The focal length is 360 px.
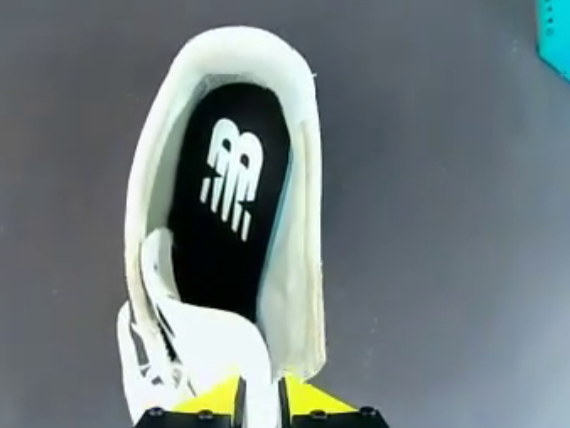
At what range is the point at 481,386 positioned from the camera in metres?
0.295

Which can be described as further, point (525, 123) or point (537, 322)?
point (537, 322)

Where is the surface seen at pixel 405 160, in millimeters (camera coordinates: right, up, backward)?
(84, 38, -237)

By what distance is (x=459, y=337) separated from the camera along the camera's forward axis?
10.80 inches

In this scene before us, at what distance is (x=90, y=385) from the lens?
220 millimetres

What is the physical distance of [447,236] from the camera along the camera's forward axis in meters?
0.254

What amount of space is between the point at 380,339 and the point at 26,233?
272 millimetres

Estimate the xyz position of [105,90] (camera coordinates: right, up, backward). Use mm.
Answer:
(-110, 80, -193)

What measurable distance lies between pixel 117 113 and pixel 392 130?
179 mm

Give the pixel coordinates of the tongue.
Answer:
(199, 346)

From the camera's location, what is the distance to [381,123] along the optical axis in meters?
0.230

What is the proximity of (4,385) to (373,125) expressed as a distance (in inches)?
14.15

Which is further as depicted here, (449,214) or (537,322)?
(537,322)

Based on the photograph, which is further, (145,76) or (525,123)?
(525,123)

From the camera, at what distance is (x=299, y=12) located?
0.207m

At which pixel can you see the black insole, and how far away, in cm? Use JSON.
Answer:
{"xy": [223, 184], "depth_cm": 18.1}

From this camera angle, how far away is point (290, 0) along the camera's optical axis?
0.673ft

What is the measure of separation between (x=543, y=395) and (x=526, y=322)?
0.160 m

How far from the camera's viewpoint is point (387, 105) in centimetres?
22.8
